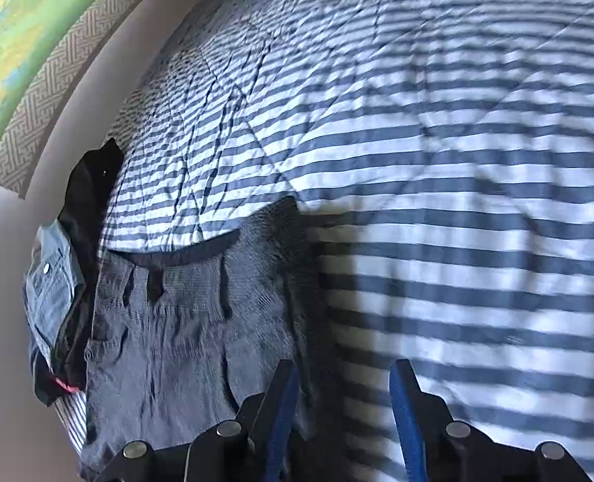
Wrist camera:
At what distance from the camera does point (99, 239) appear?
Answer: 54.4 centimeters or so.
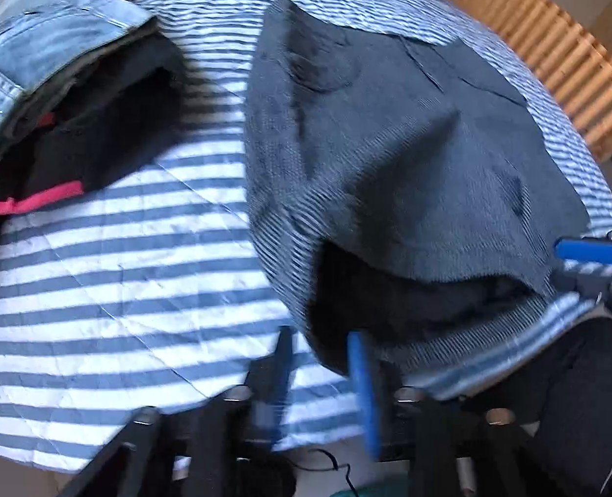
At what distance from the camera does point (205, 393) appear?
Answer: 14.9 centimeters or so.
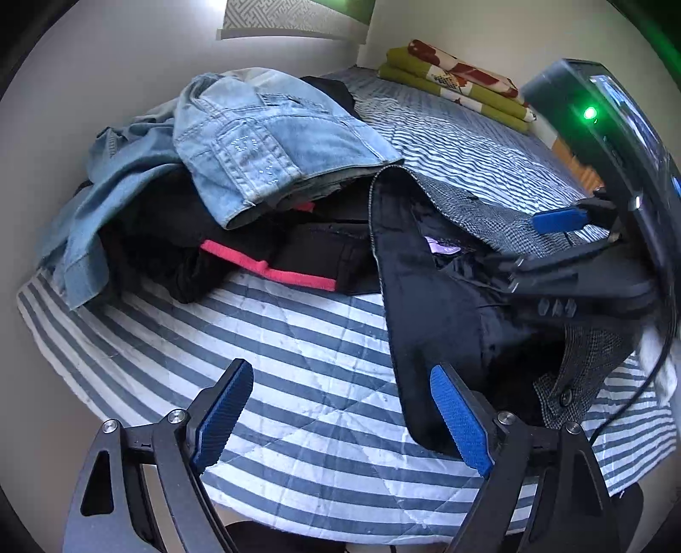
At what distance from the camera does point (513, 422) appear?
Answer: 6.2 centimeters or so.
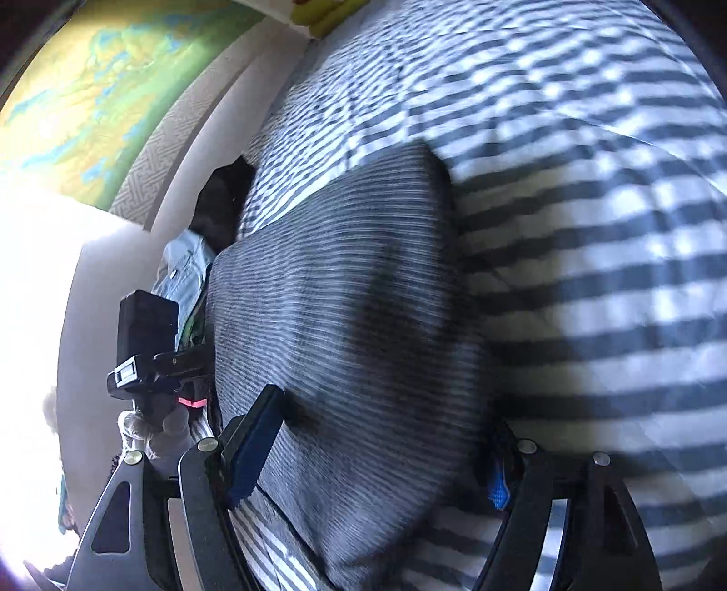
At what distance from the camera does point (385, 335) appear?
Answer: 8.9 centimeters or so.
